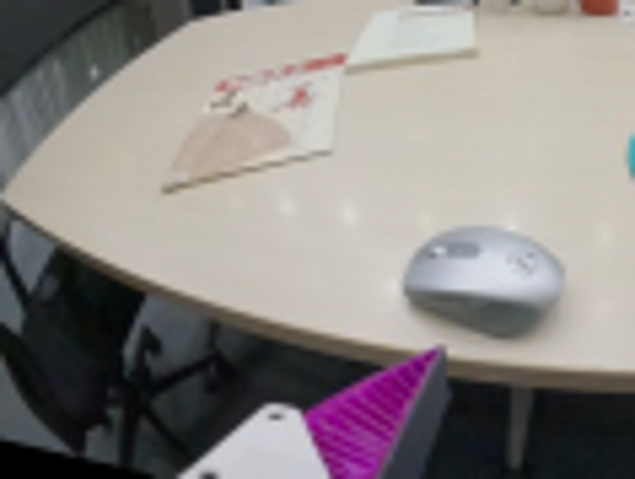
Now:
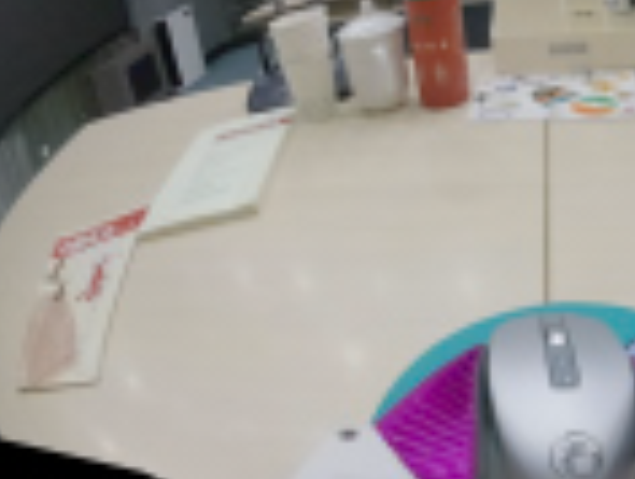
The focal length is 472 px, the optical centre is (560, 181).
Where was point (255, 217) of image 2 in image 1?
[475, 58]
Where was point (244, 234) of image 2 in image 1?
[471, 66]
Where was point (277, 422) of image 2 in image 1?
[554, 149]
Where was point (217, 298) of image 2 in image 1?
[466, 96]
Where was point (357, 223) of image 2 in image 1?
[570, 64]
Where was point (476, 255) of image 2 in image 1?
out of view
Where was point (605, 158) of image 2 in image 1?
out of view
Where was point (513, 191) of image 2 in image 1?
out of view
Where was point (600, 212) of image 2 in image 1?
out of view
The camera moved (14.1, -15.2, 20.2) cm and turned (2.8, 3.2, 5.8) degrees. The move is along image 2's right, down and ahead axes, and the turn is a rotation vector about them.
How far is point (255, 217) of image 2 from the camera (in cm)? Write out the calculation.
Match in image 1: (475, 58)
Lens distortion: too large to triangulate
Depth by eye ≈ 38.9 cm
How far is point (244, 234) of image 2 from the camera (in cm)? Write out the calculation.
Match in image 1: (471, 66)
Lens distortion: too large to triangulate
Depth by eye ≈ 36.9 cm
